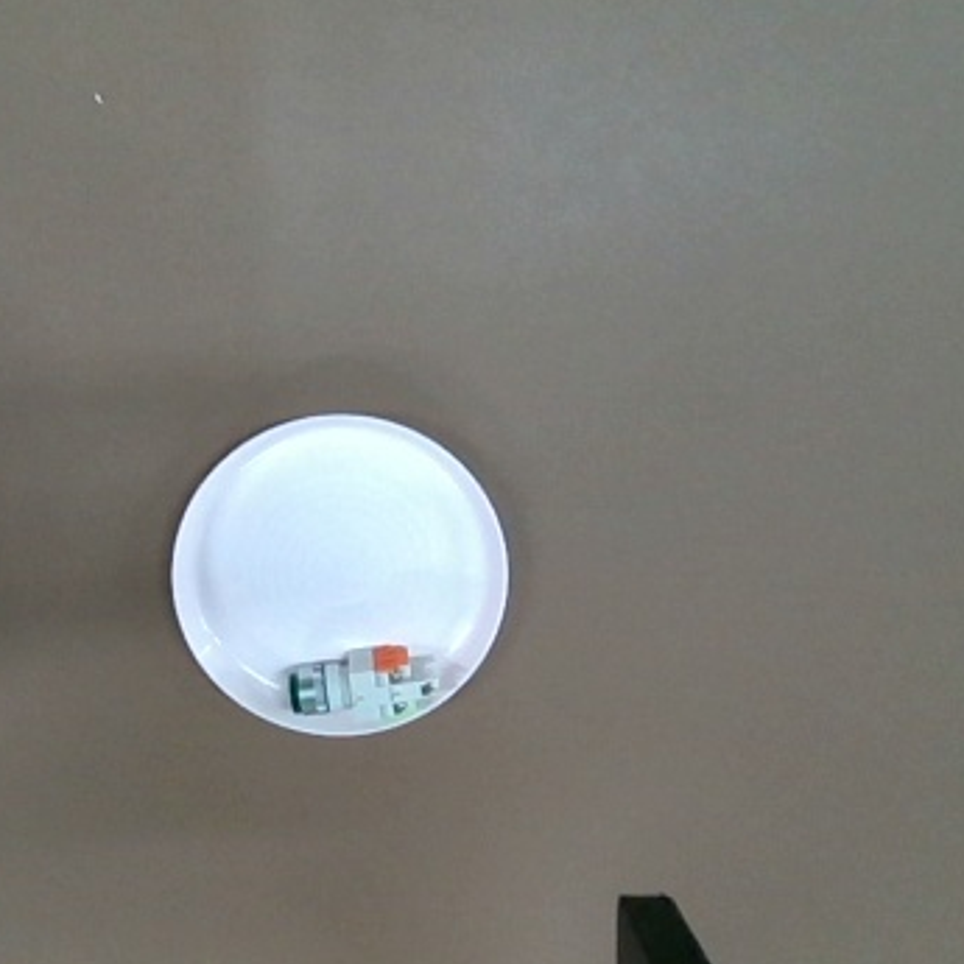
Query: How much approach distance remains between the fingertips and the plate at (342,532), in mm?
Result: Still 446 millimeters.
